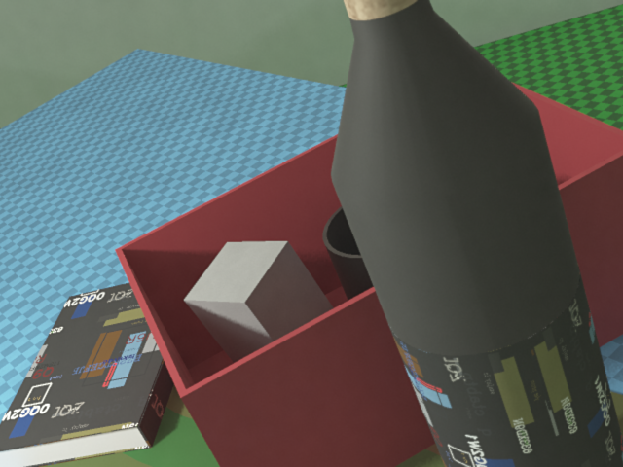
Range to the block at 255,296?
[1] 206 cm
[2] 108 cm
[3] 57 cm
[3] 57 cm

What distance separates pixel 176,279 from the camera?
[1] 36 cm
[2] 69 cm
[3] 19 cm
[4] 10 cm
[2] 69 cm

How far is the book at 88,386 from me, looking through this camera?
[1] 110 cm
[2] 46 cm
[3] 30 cm
[4] 71 cm
[4] 71 cm

Report the depth value at pixel 582,205.
[1] 97 cm
[2] 175 cm
[3] 54 cm
[3] 54 cm

How do pixel 343,418 and pixel 92,380 compare, which is closer to the camera?
[1] pixel 343,418
[2] pixel 92,380
[1] pixel 343,418

